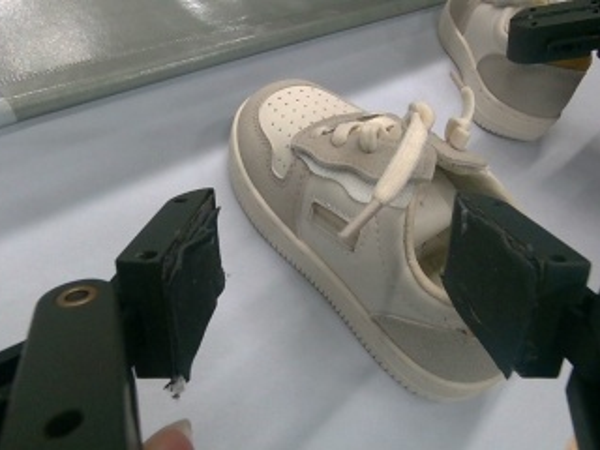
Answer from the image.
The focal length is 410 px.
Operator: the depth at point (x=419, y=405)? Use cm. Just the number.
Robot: 15.8
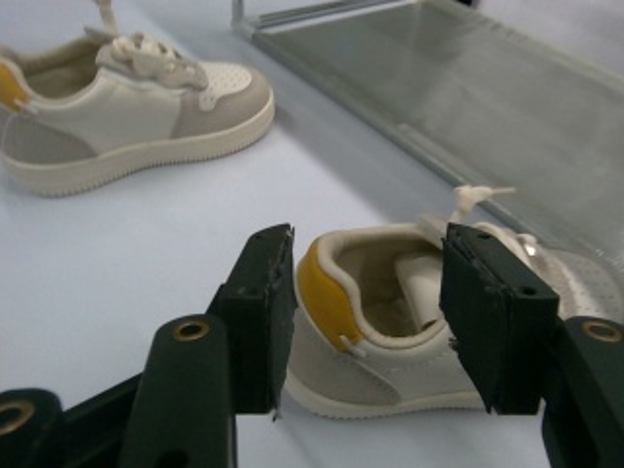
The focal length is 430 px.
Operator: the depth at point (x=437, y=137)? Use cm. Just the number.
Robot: 30.4
